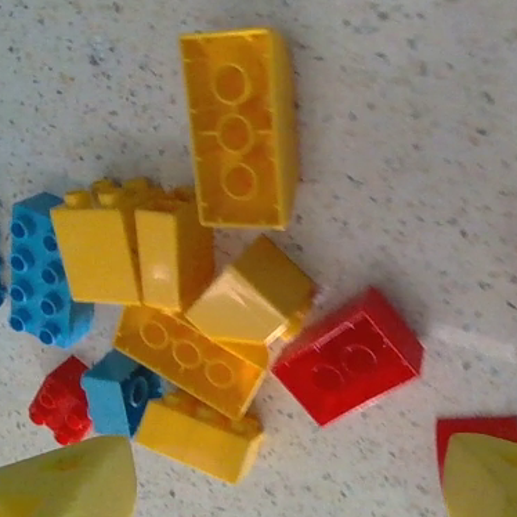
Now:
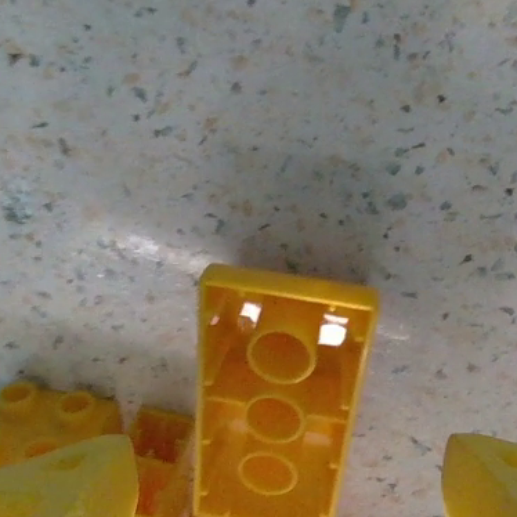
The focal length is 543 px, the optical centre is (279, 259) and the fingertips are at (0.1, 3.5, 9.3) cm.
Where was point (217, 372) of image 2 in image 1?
[197, 103]
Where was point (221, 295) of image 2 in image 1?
[191, 47]
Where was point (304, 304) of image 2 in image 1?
[234, 40]
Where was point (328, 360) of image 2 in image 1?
[256, 79]
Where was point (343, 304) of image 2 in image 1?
[252, 32]
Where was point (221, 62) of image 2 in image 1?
out of view
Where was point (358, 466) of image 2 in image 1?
[319, 210]
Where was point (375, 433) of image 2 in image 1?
[324, 177]
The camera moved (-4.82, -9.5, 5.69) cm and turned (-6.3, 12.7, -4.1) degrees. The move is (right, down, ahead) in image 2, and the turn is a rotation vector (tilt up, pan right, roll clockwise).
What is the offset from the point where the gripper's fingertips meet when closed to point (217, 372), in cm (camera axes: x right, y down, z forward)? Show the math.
Same point in image 1: (197, 103)
Lens distortion: small
With the camera's turn undone = (197, 103) rotated by (6.3, -12.7, 4.1) degrees = (76, 13)
Disparity in y = 13 - 372 = -359 px
Pixels from centre = 13 - 259 = -246 px
Depth = (focal length × move down - pixels from centre × move ahead) / disparity = (543 × (-9.5) - (-246) × 5.69) / (-359) = (-5158.5 - (-1399.74)) / (-359) = -3758.76 / (-359) = 10.5 cm
Right of the camera = (x - centre x) × depth / focal length = (217 - 279) × 10.5 / 543 = -1.2 cm
Down from the camera = (y - centre y) × depth / focal length = (372 - 259) × 10.5 / 543 = 2.2 cm
Offset = (right, down, depth) - fingertips = (-1.2, 2.2, 10.5) - (0.1, 3.5, 9.3) = (-1.3, -1.3, 1.2) cm
Would closing now pinch that exact spot? no
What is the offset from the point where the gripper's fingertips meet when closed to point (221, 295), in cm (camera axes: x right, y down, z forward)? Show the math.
Same point in image 1: (191, 47)
Lens distortion: small
With the camera's turn undone = (191, 47) rotated by (6.3, -12.7, 4.1) degrees = (72, -53)
Disparity in y = -53 - 295 = -348 px
Pixels from centre = -53 - 259 = -312 px
Depth = (focal length × move down - pixels from centre × move ahead) / disparity = (543 × (-9.5) - (-312) × 5.69) / (-348) = (-5158.5 - (-1775.28)) / (-348) = -3383.22 / (-348) = 9.7 cm
Right of the camera = (x - centre x) × depth / focal length = (221 - 279) × 9.7 / 543 = -1.0 cm
Down from the camera = (y - centre y) × depth / focal length = (295 - 259) × 9.7 / 543 = 0.6 cm
Offset = (right, down, depth) - fingertips = (-1.0, 0.6, 9.7) - (0.1, 3.5, 9.3) = (-1.1, -2.9, 0.4) cm
Would closing now pinch that exact spot? no
